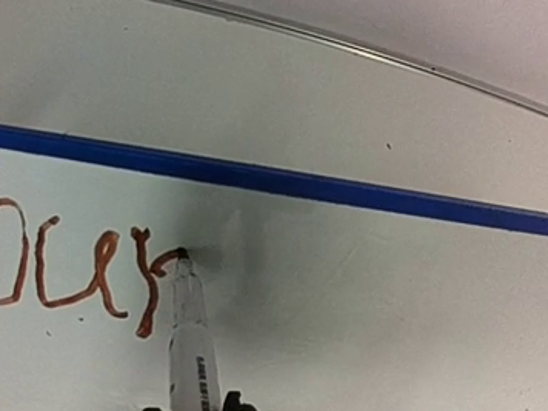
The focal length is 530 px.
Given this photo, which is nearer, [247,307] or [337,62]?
[247,307]

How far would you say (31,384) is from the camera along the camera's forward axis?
0.17m

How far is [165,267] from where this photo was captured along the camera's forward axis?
149 millimetres

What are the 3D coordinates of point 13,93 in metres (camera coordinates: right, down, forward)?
(-0.216, -0.093, 0.397)

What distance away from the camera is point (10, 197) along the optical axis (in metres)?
0.14

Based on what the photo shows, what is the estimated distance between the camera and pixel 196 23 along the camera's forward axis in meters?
0.47

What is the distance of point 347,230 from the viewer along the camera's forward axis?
0.14 metres

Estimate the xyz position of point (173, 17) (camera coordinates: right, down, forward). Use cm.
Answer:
(-9.3, -17.8, 47.5)

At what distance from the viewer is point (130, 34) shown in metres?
0.45

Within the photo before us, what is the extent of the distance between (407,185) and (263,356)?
0.27 meters

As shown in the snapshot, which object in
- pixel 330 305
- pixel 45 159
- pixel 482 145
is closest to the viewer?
pixel 45 159

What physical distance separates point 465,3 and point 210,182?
40.6cm

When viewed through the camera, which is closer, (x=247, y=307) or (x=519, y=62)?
(x=247, y=307)

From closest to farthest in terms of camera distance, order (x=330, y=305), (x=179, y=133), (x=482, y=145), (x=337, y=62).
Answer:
1. (x=330, y=305)
2. (x=179, y=133)
3. (x=482, y=145)
4. (x=337, y=62)

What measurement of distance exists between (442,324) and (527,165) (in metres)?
0.34

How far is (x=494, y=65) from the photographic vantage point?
1.608ft

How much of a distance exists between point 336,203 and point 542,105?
46.7 cm

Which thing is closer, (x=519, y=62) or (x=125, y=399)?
(x=125, y=399)

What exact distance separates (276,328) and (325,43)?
379 millimetres

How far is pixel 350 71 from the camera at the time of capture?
46.7cm

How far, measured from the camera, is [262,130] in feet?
1.35

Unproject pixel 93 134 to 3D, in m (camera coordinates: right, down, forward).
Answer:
(-0.138, -0.054, 0.386)

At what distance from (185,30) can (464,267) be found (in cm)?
39.0
